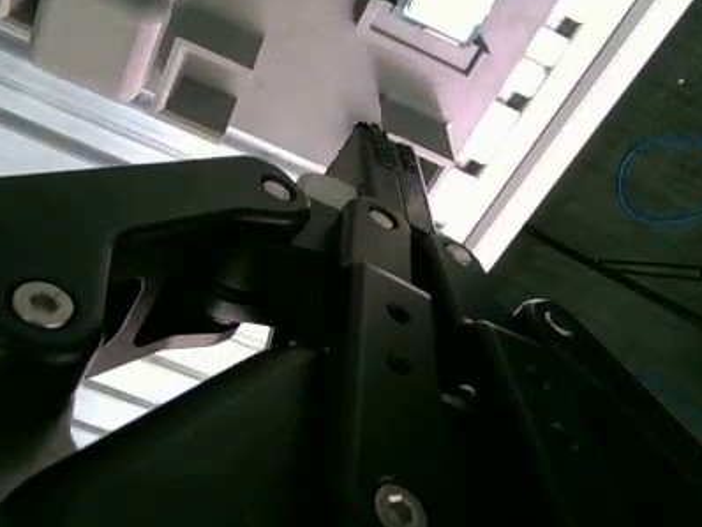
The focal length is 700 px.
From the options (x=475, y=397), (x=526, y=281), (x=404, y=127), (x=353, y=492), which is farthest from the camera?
(x=526, y=281)

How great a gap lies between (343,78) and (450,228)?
0.337 ft

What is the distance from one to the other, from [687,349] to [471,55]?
1461 mm

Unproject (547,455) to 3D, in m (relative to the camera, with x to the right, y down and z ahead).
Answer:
(0.022, 0.022, 0.081)

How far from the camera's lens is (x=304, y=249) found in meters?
0.113

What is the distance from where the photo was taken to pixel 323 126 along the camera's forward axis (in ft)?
1.084

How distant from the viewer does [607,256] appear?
142.2 cm

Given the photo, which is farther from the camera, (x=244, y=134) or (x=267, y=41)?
(x=244, y=134)

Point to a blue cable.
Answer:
(688,140)

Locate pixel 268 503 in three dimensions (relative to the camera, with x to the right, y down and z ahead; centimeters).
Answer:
(-0.8, 2.3, 6.9)

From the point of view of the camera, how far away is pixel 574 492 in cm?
7.7

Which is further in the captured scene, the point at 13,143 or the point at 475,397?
the point at 13,143

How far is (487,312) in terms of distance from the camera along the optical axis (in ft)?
0.385

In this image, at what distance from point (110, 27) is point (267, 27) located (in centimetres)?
14.8

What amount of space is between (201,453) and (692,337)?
165.8 centimetres

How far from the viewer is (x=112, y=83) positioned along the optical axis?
0.567 feet

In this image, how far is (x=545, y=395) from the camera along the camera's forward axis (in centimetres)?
9.2

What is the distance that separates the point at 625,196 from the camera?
4.403 ft
